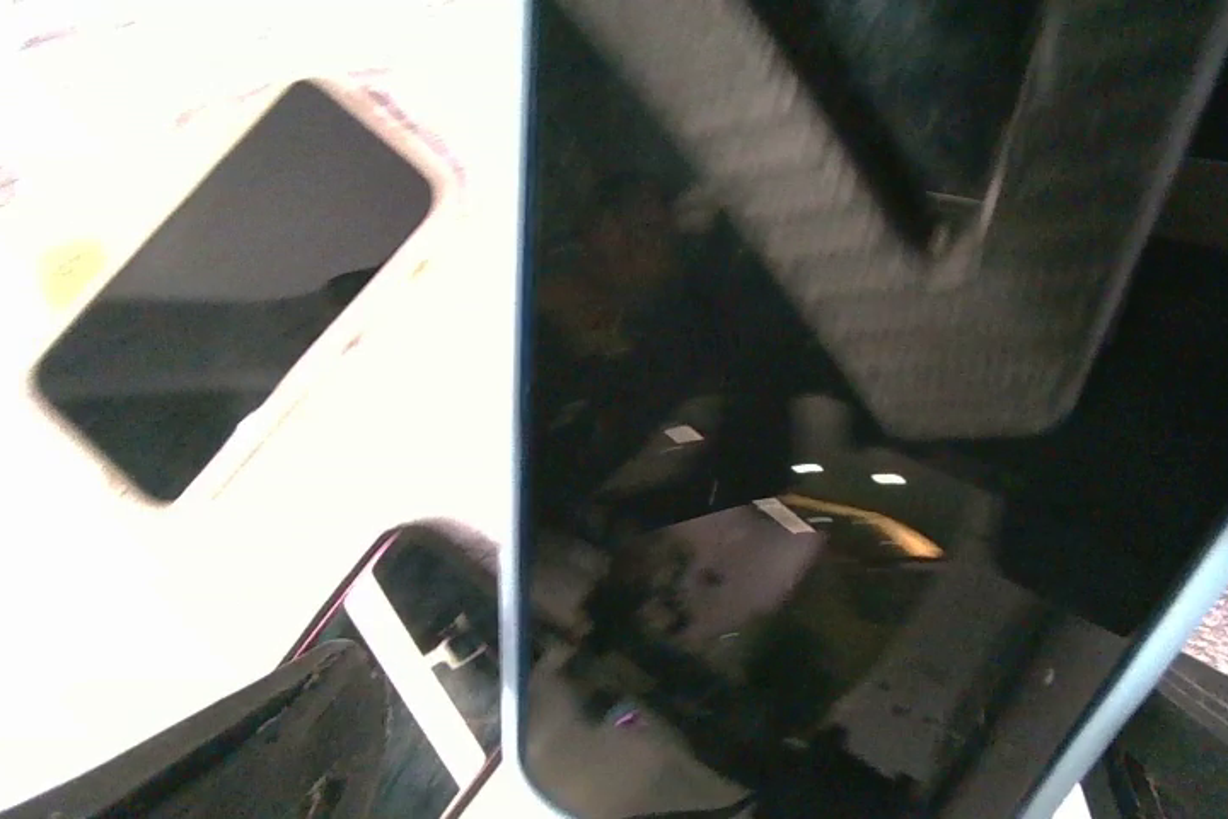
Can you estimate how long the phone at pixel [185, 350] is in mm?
The object referred to as the phone at pixel [185, 350] is roughly 149 mm long.
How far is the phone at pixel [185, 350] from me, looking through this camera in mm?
The distance between the lens and the phone at pixel [185, 350] is 246 mm.
